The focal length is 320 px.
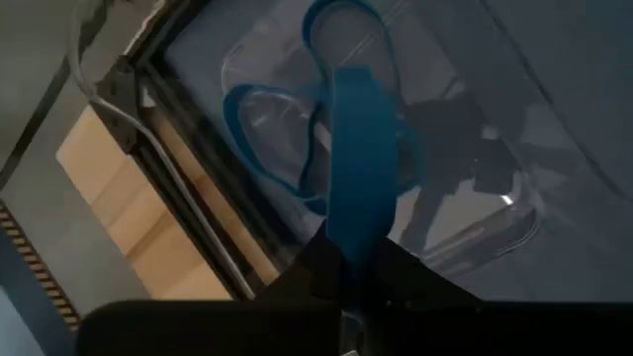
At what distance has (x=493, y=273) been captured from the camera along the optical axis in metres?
0.211

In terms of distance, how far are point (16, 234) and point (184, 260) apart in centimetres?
241.8

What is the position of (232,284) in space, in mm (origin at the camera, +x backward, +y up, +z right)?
(-271, -88, -73)

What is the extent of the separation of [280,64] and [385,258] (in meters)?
0.192

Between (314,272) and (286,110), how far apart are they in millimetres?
185

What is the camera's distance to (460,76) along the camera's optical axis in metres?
0.196

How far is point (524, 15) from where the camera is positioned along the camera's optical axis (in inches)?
7.06

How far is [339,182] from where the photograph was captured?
0.084 metres

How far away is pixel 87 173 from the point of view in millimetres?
335

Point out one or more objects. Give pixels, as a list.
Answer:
- teal-blue rubber band [358, 188]

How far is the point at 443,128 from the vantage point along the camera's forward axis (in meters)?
0.203

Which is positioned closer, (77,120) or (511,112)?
(511,112)

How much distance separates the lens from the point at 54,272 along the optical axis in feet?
6.255

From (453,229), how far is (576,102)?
10.1 centimetres

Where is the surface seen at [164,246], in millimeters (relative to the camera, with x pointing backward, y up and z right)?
(-315, -65, -152)

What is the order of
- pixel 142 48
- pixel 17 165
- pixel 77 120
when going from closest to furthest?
pixel 142 48, pixel 77 120, pixel 17 165

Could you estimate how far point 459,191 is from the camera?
0.208 m

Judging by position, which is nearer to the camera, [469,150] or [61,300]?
[469,150]
